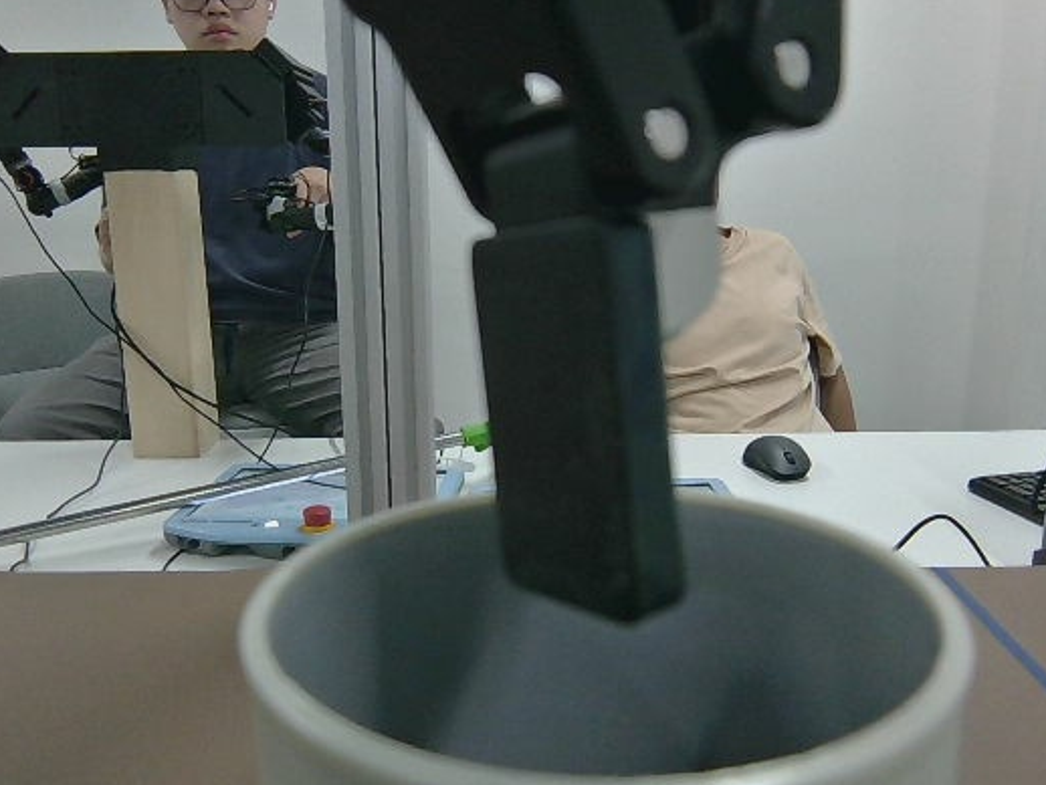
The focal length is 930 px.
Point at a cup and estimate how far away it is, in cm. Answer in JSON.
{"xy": [453, 715], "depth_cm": 14.2}
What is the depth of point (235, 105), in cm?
119.2
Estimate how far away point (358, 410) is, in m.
0.640
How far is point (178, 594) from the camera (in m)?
0.661
